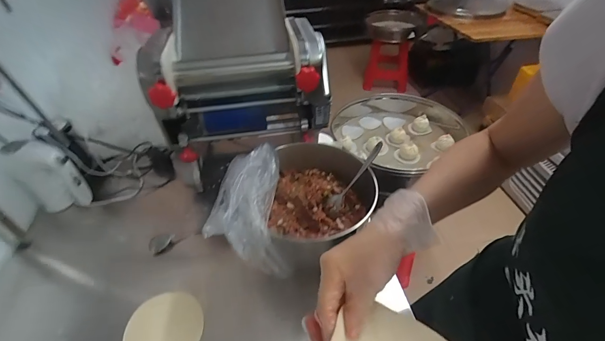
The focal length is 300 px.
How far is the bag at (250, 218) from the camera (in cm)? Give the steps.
Edge pixels: (263, 144), (280, 277)
Real span ≈ 23.5 cm
Span in the image = √((280 - 263)² + (277 - 144)²) = 134 px
Distance from the camera = focal length · real span / span in the image = 300 · 23.5 / 134 = 52.6 cm
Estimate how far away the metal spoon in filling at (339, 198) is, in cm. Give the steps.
Edge pixels: (380, 141), (331, 211)
Real span ≈ 16.5 cm
Span in the image = √((380 - 331)² + (211 - 141)²) = 85 px
Distance from the camera = focal length · real span / span in the image = 300 · 16.5 / 85 = 58.2 cm
